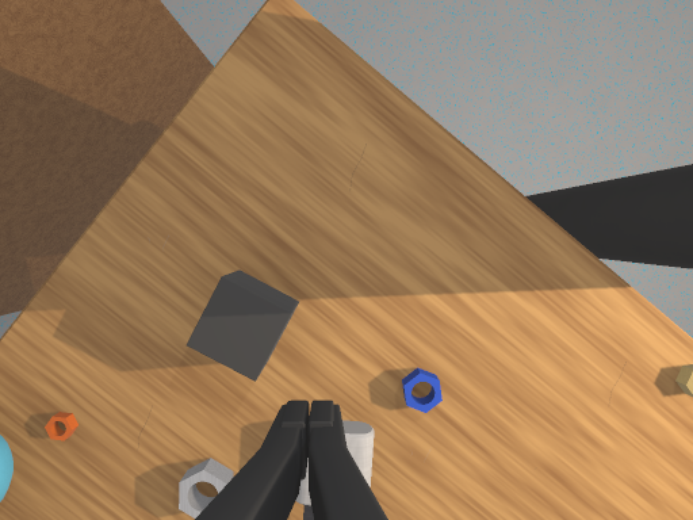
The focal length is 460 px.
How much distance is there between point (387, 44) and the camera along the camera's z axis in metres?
0.998

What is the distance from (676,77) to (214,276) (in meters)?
1.155

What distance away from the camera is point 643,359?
25.7cm

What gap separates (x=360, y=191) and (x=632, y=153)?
99.8 centimetres

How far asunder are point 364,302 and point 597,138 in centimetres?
96.9

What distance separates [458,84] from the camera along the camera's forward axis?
1.003m

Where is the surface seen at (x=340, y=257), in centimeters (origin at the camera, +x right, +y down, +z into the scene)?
(-0.3, -0.1, 25.4)

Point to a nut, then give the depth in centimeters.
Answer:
(424, 401), 25.3 centimeters

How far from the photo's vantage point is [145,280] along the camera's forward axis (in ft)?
0.835

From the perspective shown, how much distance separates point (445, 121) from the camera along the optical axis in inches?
39.68

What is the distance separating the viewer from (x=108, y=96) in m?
0.746

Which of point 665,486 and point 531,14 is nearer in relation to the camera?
point 665,486

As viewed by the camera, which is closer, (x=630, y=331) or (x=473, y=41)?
(x=630, y=331)

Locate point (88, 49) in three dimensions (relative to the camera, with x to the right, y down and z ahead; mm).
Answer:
(-354, -289, 637)

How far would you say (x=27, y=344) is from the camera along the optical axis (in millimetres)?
257

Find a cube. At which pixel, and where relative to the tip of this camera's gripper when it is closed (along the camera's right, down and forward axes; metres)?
(242, 324), offset (-0.037, -0.025, 0.064)

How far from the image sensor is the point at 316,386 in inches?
10.17

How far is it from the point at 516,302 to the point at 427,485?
0.376 ft

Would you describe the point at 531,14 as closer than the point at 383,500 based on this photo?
No
